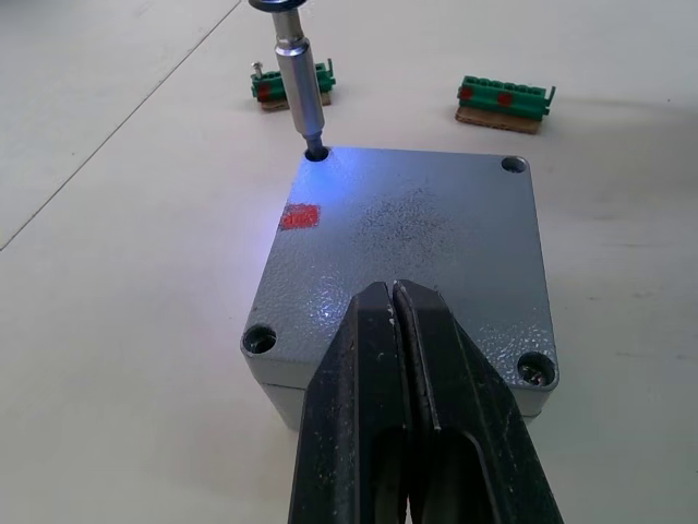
(1) longest dimension the small green-and-brown terminal block seen at 495,104
Solution: 4.5 cm
